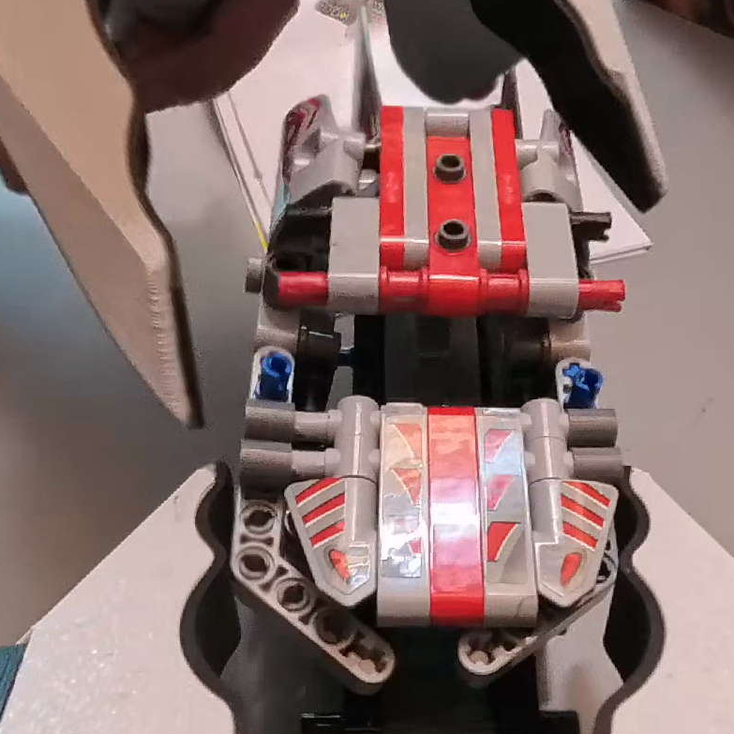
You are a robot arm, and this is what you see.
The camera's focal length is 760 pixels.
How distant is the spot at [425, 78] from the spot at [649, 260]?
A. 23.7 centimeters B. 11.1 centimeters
B.

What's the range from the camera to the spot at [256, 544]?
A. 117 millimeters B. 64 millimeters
A.

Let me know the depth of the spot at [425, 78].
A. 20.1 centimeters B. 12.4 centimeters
A.

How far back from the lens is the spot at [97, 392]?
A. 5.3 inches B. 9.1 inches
B.

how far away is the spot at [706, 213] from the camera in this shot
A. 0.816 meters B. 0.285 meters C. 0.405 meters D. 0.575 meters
B.

